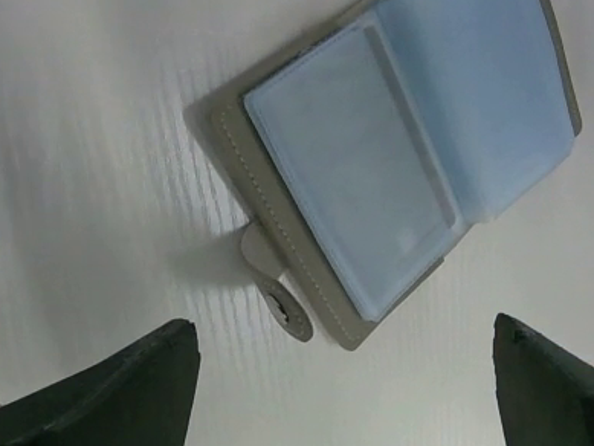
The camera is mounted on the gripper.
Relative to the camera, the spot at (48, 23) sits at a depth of 16.4 centimeters.
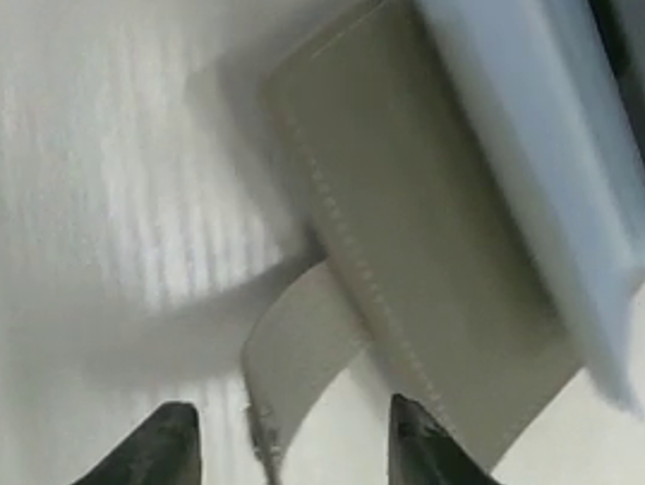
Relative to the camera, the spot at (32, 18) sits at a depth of 16.5 centimeters.
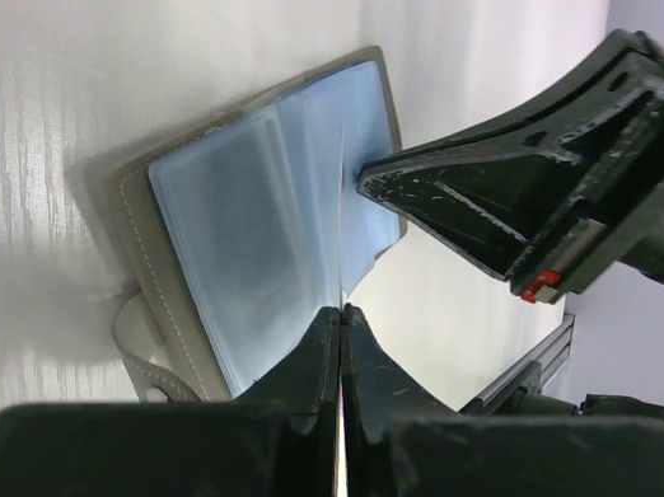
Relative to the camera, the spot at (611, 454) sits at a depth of 3.1 centimeters.
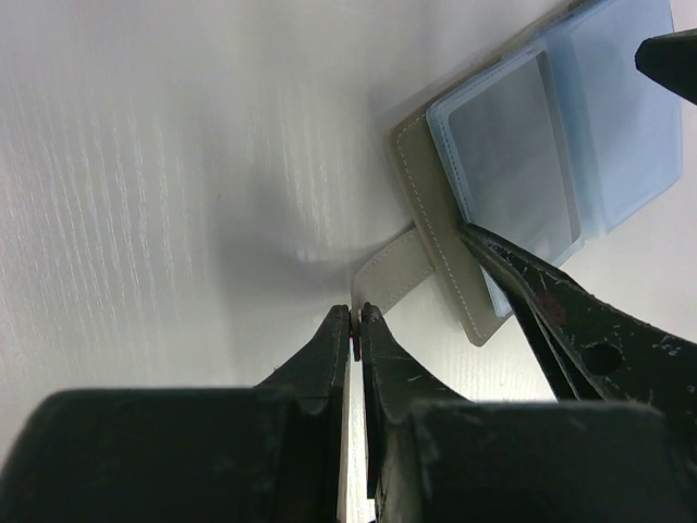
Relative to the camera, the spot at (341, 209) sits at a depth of 15.1 centimeters.
